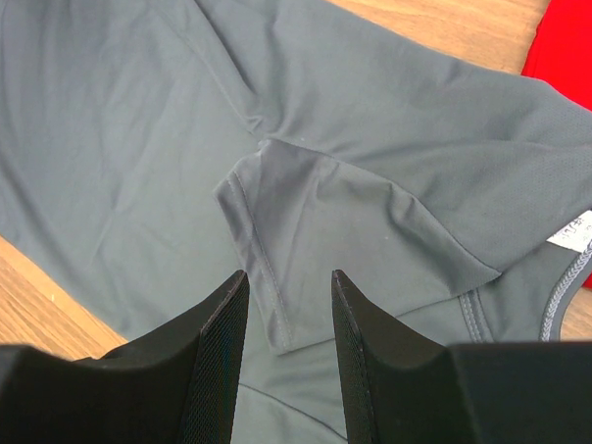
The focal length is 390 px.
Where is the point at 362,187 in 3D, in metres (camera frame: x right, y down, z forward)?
(0.046, -0.024, 0.267)

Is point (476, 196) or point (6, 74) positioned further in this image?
point (6, 74)

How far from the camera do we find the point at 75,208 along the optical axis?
34.1 cm

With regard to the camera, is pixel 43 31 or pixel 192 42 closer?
pixel 192 42

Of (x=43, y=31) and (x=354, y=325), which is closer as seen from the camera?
(x=354, y=325)

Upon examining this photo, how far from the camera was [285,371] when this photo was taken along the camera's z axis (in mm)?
270

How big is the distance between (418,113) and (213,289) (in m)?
0.195

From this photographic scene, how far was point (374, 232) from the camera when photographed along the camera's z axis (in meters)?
0.262

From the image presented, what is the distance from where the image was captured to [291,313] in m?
0.272

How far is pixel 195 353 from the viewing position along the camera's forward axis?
0.258ft

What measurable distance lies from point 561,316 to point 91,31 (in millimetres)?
432

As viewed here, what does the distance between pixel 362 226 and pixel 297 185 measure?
0.180 feet

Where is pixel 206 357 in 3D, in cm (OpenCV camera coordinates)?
(-2.0, 3.0, 8.6)

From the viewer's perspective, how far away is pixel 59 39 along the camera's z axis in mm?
365

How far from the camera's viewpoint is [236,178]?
255 mm

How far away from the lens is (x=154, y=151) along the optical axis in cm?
32.0

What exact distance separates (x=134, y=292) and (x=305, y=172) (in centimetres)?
17.1

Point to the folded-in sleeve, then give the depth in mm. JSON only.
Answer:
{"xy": [280, 236], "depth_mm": 281}
